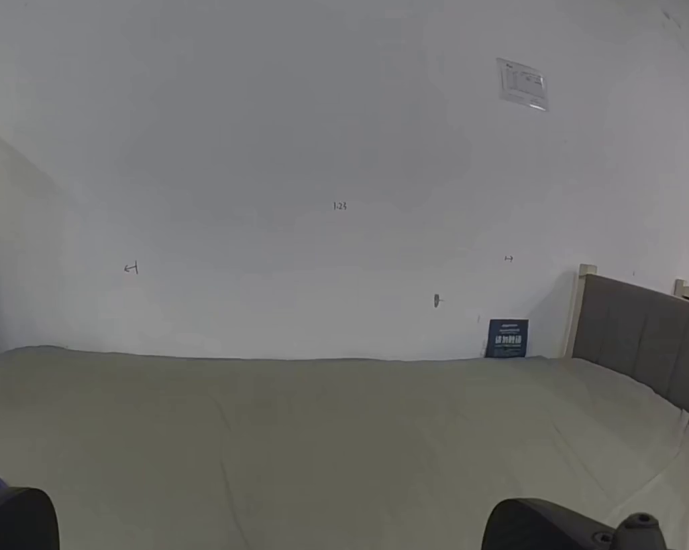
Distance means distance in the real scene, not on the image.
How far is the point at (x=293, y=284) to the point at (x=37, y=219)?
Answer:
0.886 m.
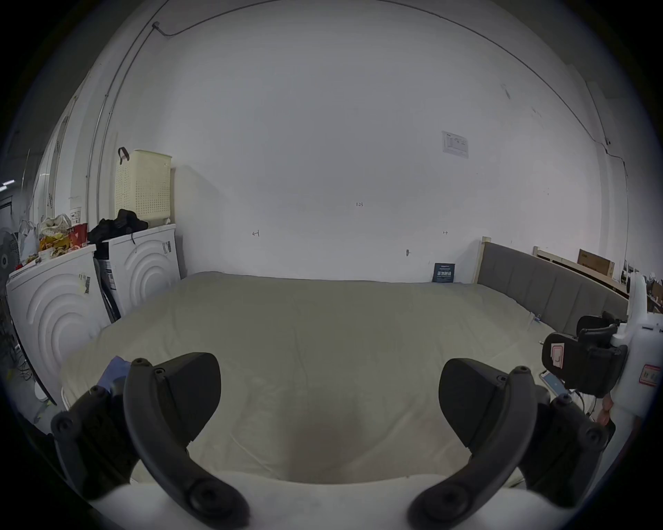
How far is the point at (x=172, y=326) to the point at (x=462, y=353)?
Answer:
1.038 m.
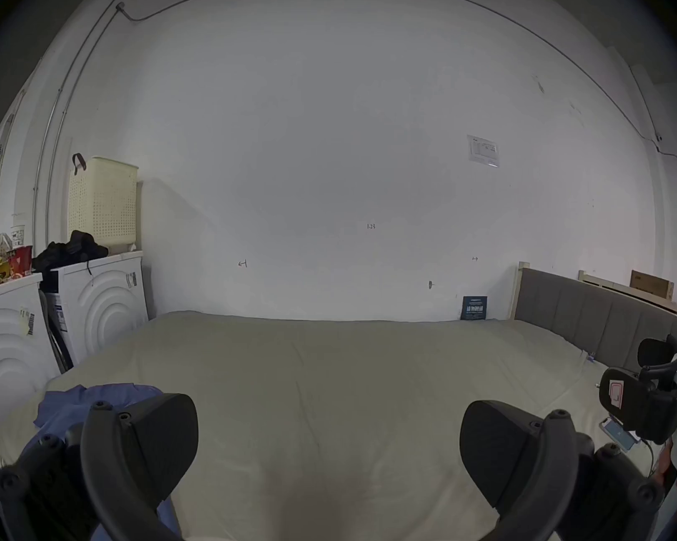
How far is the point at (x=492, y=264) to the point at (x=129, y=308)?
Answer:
1.992 m.
